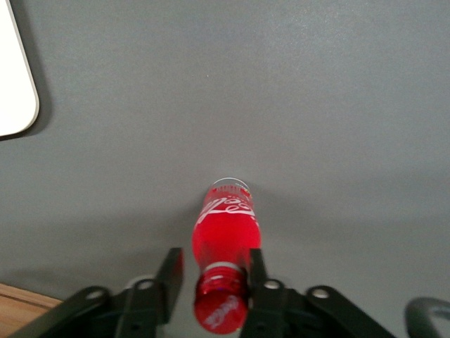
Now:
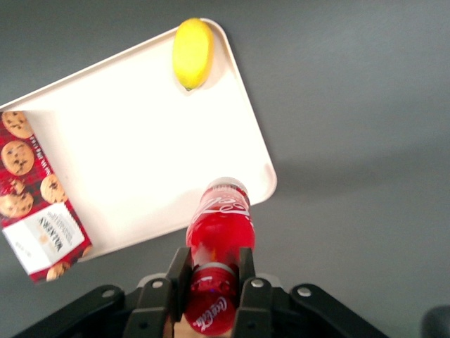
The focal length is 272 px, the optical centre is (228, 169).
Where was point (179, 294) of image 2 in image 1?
on the gripper
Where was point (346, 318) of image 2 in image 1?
on the gripper
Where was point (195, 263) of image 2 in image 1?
moved
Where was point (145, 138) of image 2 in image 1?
out of view
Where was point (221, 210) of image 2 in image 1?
moved
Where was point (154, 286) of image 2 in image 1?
on the gripper
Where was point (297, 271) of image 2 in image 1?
[68, 247]
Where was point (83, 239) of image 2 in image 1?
out of view
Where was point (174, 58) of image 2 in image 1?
out of view
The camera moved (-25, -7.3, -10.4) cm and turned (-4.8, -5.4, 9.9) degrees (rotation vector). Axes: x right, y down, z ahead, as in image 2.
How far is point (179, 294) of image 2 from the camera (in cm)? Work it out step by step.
Same point in image 1: it moves with the camera, so can't triangulate
Depth by eye ≈ 12.1 cm
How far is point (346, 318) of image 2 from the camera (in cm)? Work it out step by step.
Same point in image 1: it moves with the camera, so can't triangulate
Depth by eye ≈ 8.6 cm
